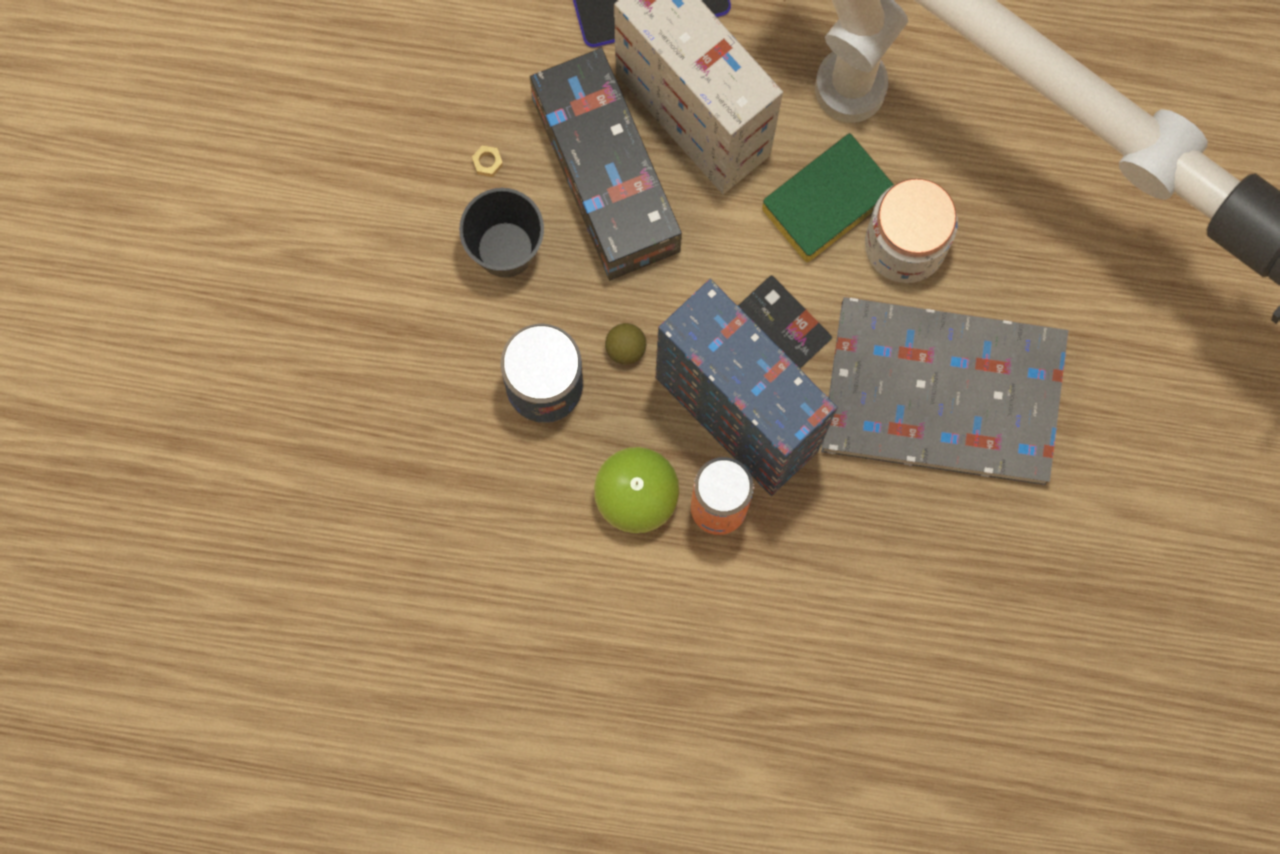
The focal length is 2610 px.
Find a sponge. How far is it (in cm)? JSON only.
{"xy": [827, 197], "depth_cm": 248.7}
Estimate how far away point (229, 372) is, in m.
2.487
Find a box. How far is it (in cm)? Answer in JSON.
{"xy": [741, 387], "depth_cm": 225.5}
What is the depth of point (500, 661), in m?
2.440
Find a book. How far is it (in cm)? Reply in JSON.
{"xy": [946, 391], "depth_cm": 246.3}
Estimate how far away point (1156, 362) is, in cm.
249.3
